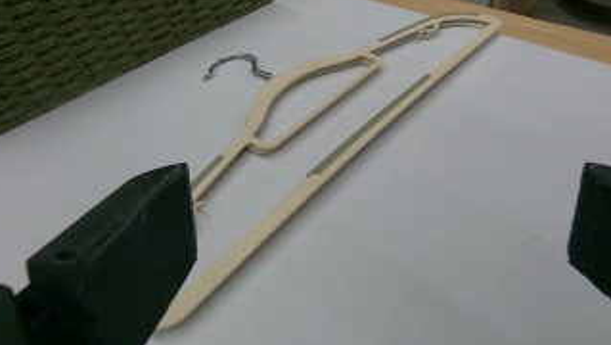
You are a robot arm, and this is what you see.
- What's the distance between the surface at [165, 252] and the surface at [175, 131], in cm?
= 30.0
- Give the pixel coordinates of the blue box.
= Not in the image.
